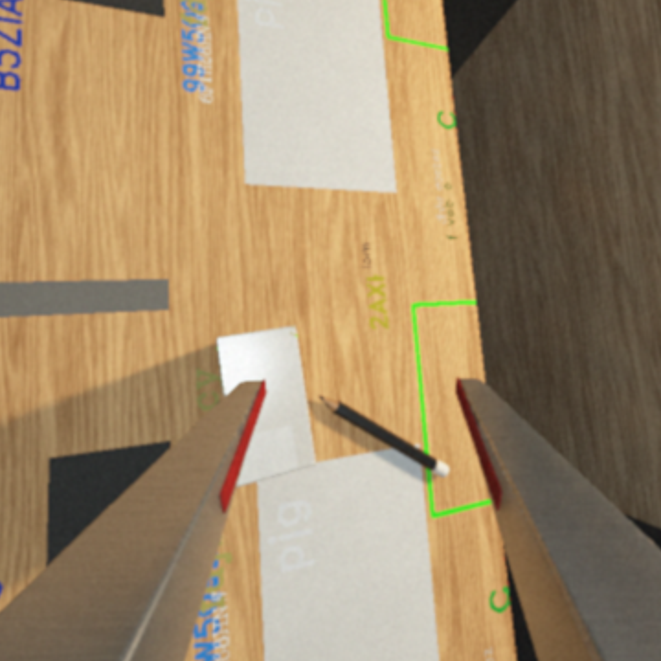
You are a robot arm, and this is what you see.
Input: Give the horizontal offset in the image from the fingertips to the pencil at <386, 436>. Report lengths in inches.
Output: right by 0.7in
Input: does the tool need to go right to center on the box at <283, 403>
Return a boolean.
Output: false
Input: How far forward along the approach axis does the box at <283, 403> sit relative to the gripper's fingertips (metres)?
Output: 0.064m
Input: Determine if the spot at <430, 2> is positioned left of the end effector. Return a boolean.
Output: false
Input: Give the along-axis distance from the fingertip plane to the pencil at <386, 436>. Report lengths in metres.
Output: 0.132m
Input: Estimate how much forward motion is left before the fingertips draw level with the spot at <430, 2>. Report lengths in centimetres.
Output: 35.0cm
